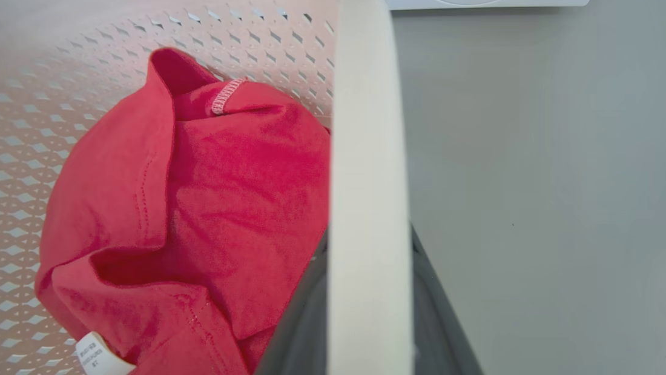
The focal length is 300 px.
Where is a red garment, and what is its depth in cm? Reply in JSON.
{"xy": [185, 224], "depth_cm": 15.4}
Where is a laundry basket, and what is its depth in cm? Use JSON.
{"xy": [88, 1], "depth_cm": 15.5}
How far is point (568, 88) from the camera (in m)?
0.182
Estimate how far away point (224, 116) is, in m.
0.167
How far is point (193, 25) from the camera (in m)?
0.169
